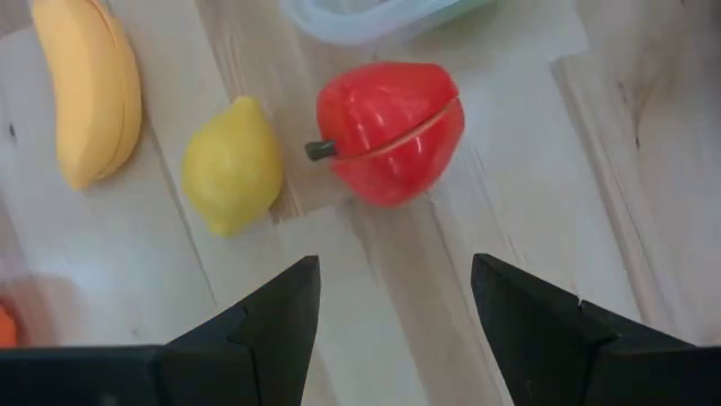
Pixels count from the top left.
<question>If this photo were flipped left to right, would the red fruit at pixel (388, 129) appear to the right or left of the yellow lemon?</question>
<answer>Left.</answer>
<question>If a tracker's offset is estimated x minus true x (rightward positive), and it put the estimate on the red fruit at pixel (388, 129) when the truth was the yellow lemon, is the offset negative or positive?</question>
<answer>Positive.</answer>
